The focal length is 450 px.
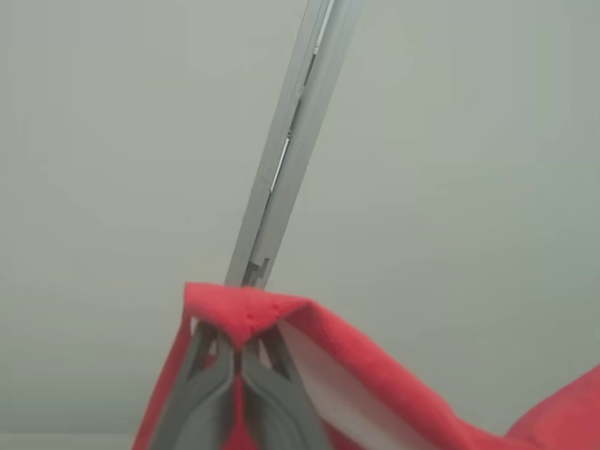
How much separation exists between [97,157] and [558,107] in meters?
0.761

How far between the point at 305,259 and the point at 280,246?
0.164 ft

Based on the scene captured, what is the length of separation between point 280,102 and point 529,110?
1.445ft

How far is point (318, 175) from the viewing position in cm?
71.9

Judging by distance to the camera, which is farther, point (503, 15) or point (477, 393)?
point (477, 393)

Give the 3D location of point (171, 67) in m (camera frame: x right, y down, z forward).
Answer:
(-0.166, -0.203, 0.582)

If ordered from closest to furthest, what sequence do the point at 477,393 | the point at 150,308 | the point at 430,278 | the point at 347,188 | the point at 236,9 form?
the point at 236,9 < the point at 150,308 < the point at 347,188 < the point at 430,278 < the point at 477,393

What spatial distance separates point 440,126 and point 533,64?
0.622 feet

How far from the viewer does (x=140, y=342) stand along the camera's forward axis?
26.51 inches

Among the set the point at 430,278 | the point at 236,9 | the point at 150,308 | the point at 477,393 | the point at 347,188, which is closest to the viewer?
the point at 236,9

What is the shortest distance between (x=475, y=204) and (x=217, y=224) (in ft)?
1.509

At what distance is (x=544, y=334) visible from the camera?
0.998 m

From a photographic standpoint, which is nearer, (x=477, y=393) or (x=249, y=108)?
(x=249, y=108)

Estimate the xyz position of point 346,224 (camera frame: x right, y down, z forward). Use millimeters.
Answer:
(75, 1, 763)

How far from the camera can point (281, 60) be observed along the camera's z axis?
2.101 feet

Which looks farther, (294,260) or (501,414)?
(501,414)

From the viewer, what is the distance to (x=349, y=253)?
30.74 inches

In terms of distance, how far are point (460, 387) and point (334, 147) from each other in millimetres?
593

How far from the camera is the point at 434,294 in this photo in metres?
0.868

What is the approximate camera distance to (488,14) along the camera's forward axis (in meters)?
0.735

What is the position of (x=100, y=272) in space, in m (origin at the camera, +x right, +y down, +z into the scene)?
(-0.284, 0.069, 0.617)

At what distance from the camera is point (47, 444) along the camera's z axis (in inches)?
14.34

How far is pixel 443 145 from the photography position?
77.8 cm
